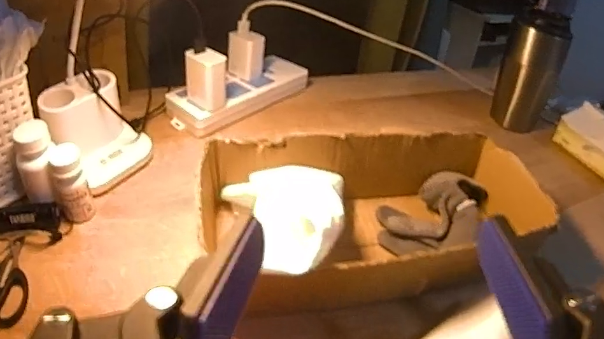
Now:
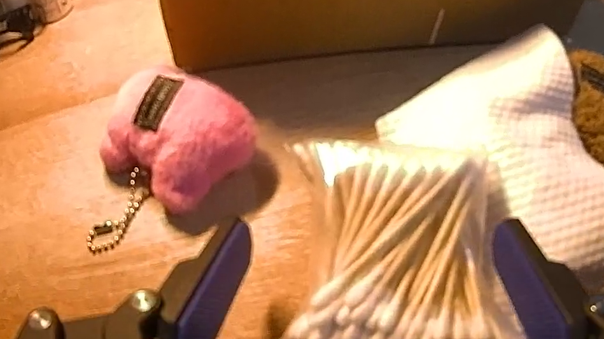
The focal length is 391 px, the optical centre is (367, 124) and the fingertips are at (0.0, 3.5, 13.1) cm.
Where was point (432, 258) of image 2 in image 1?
out of view
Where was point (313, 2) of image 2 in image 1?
[330, 288]
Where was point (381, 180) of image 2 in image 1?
out of view
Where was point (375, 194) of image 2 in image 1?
out of view
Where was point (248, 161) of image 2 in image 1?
out of view
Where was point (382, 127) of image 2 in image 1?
out of view
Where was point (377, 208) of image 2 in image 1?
out of view
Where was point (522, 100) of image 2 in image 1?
out of view
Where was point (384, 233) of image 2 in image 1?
out of view
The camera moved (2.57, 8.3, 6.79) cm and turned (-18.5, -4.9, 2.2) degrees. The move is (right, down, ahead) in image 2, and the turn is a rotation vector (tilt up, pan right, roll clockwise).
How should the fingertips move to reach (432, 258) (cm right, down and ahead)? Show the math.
Same point in image 1: out of view, so can't triangulate
Depth ≈ 11.3 cm
Right of the camera ≈ 2.0 cm
Down from the camera ≈ 4.1 cm
Offset = (right, down, depth) − fingertips = (2.0, 4.1, 11.3) − (0.0, 3.5, 13.1) = (2.0, 0.6, -1.8) cm
Between the fingers? yes
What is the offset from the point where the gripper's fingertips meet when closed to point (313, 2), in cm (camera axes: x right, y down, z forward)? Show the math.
Same point in image 1: (330, 288)
Lens distortion: too large to triangulate
Depth ≈ 18.0 cm
Right of the camera ≈ -2.6 cm
Down from the camera ≈ -5.9 cm
Offset = (right, down, depth) − fingertips = (-2.6, -5.9, 18.0) − (0.0, 3.5, 13.1) = (-2.6, -9.4, 4.9) cm
Between the fingers? no
